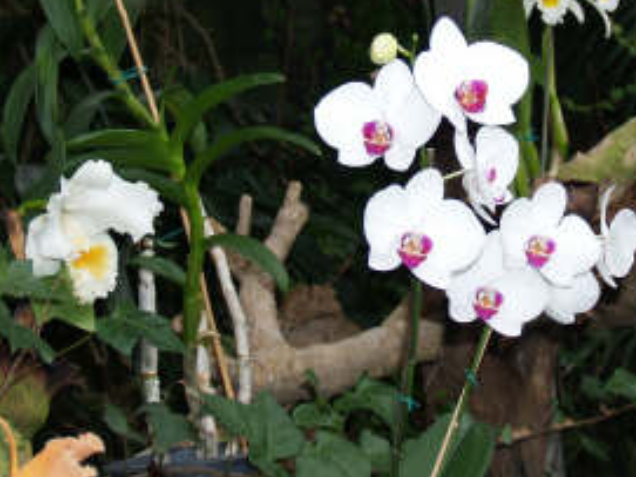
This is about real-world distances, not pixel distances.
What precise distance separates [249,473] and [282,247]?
0.48m

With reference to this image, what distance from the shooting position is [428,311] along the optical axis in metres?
1.85

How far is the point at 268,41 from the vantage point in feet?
11.2

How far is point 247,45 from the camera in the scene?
11.2 feet

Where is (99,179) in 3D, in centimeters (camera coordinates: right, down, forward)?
(-20, -6, 120)

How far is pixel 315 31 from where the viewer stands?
3.50 metres

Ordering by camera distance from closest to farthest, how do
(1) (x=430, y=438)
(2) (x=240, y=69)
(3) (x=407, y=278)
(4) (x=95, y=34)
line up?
(1) (x=430, y=438), (4) (x=95, y=34), (3) (x=407, y=278), (2) (x=240, y=69)

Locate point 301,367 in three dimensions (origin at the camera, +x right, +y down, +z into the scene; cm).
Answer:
(-2, 18, 181)

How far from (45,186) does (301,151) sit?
5.32ft

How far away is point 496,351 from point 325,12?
1845 millimetres

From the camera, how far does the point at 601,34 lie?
3.08m

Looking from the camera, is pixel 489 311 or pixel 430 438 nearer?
pixel 489 311

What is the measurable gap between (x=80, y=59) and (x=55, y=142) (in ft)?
0.69

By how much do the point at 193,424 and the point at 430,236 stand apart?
64cm

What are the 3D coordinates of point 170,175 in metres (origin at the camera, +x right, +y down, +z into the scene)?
(-0.18, -0.08, 1.56)

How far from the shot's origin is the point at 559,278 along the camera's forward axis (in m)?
0.97

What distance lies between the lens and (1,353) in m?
1.06

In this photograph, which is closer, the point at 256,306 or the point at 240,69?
the point at 256,306

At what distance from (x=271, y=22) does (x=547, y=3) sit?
6.49ft

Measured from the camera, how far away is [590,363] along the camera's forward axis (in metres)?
3.04

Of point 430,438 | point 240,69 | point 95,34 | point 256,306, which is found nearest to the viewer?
point 430,438

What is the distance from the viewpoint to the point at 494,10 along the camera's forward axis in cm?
158

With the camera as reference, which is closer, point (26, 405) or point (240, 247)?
point (26, 405)
